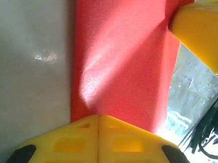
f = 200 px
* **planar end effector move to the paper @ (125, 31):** 1 cm to the right and 4 cm up
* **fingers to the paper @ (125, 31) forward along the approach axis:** 1 cm
